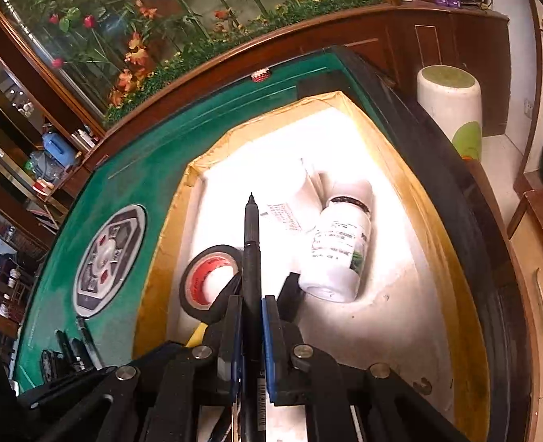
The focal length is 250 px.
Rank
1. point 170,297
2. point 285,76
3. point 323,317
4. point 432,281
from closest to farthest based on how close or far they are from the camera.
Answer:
point 432,281
point 323,317
point 170,297
point 285,76

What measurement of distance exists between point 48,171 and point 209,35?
1.553m

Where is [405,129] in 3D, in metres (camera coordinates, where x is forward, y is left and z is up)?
(0.204, -0.131, 0.090)

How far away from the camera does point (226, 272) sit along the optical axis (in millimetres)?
193

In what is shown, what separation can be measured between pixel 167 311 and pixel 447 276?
19.0 centimetres

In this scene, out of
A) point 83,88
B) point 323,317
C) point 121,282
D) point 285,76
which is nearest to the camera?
point 323,317

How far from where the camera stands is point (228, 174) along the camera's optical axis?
0.862 feet

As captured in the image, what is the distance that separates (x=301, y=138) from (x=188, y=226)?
0.452 feet

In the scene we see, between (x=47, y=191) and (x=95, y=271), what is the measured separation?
1.990m

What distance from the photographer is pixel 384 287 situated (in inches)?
5.25

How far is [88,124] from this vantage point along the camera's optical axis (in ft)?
3.904

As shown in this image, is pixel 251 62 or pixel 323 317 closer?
pixel 323 317

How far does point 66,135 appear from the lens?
1.223 metres

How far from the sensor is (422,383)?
0.090m

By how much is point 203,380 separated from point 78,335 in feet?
1.021

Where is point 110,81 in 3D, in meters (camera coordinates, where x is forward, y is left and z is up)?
(1.058, 0.915, 0.845)

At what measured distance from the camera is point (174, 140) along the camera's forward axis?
44.5cm

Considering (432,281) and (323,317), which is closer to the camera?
(432,281)

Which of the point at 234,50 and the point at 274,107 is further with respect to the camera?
the point at 234,50

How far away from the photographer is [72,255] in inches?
15.22

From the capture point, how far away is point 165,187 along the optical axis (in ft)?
1.115

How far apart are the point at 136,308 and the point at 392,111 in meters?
0.340

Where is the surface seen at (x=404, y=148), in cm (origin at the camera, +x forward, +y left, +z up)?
(19.1, -11.8, 6.5)
